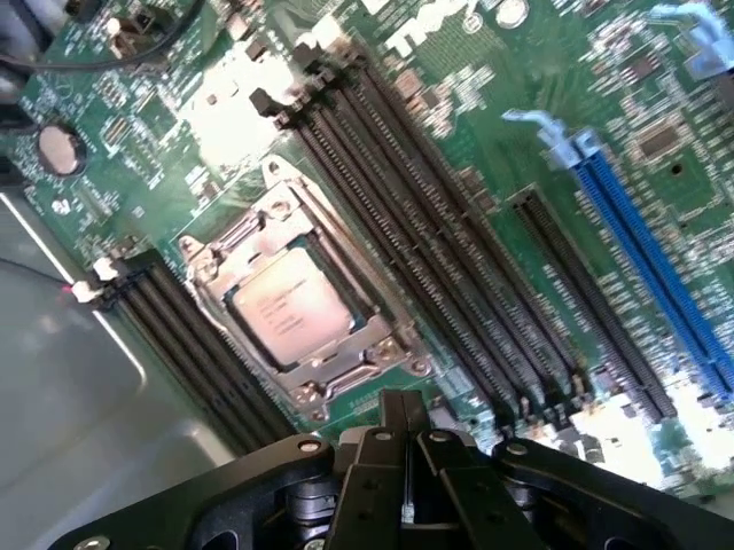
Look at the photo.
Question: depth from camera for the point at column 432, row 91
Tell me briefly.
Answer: Around 15 centimetres.

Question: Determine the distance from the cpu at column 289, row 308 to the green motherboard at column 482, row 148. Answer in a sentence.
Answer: I get 9 centimetres.

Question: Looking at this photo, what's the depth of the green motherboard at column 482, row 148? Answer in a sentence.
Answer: It's about 15 centimetres away.

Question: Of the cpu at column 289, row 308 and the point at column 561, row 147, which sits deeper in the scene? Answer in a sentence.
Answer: The cpu at column 289, row 308 is the more distant one.

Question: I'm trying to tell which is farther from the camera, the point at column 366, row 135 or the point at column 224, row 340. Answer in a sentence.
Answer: The point at column 224, row 340 is the farther one.

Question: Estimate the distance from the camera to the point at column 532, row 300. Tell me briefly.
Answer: Roughly 16 centimetres.

